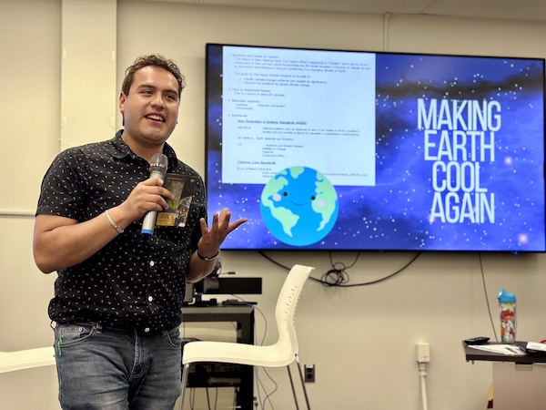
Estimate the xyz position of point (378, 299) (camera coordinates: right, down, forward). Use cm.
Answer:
(68, 61, 438)

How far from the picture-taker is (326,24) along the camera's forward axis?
4434mm

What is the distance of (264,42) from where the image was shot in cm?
436

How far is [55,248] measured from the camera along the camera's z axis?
141 centimetres

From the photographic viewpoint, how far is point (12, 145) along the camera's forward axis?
410cm

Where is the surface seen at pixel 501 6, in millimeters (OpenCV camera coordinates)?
(1480, -1280, 4383)

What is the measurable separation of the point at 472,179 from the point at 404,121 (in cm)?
58

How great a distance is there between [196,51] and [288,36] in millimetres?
609

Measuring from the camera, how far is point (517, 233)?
4363 mm

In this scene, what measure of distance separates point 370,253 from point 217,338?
1127 millimetres

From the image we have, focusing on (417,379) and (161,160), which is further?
(417,379)

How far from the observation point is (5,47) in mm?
4117

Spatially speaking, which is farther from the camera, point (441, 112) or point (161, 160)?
point (441, 112)

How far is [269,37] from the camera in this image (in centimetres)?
437

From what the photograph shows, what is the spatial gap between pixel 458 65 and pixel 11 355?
317 centimetres

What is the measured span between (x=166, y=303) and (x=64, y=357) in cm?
24

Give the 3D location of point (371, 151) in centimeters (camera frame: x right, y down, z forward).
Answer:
(62, -34, 429)

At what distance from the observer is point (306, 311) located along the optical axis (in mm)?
4293

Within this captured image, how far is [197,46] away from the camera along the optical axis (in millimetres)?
4289

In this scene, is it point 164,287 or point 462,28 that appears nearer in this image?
point 164,287

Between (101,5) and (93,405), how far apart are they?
327cm
